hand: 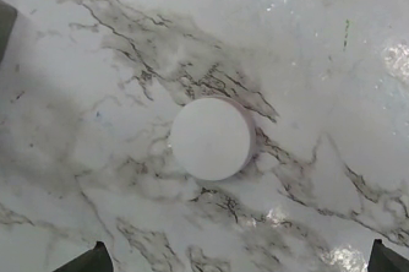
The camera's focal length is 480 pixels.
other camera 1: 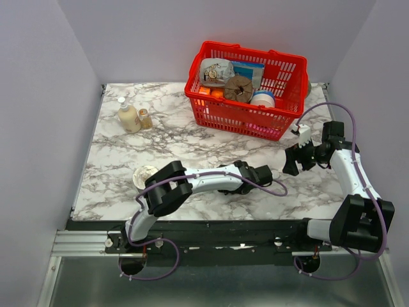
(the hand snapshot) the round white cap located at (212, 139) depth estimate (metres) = 0.223
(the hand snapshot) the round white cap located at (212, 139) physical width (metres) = 0.040
